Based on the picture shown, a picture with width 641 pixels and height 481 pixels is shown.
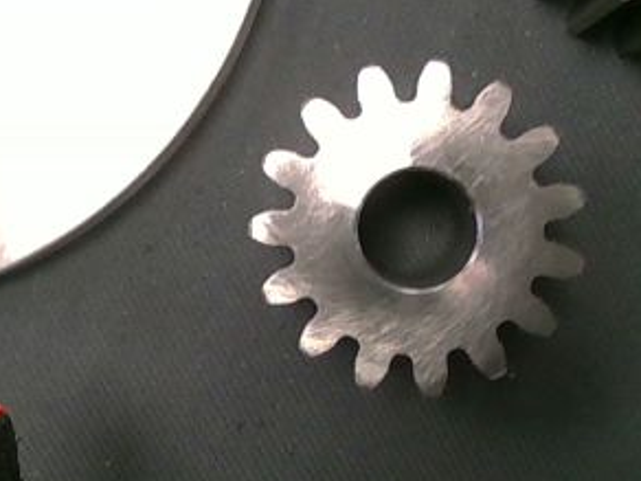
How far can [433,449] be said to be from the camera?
0.129 meters

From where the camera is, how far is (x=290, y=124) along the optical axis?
128 millimetres

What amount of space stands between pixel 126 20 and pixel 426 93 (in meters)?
0.046

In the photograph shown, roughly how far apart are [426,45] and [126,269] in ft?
0.186

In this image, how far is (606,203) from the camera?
0.127 m

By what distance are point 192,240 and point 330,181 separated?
3.0 cm

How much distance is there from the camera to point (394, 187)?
0.414ft

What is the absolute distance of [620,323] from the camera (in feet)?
0.419

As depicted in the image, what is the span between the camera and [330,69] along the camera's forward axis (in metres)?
0.128

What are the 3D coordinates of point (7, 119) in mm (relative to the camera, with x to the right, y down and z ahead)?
(-45, -18, 123)

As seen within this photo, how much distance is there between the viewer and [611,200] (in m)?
0.127

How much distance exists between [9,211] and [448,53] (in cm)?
6.9

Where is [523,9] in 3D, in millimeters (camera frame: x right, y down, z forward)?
(31, -35, 127)

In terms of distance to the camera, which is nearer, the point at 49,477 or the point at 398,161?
the point at 398,161

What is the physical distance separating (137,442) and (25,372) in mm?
20

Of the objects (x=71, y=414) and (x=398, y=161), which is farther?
(x=71, y=414)

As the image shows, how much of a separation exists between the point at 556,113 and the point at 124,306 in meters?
0.072

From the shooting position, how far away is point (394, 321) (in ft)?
0.359

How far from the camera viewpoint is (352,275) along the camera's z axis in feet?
0.359

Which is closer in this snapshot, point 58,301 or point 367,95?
point 367,95

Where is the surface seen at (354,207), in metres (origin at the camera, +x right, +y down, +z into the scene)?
(0.004, -0.004, 0.109)
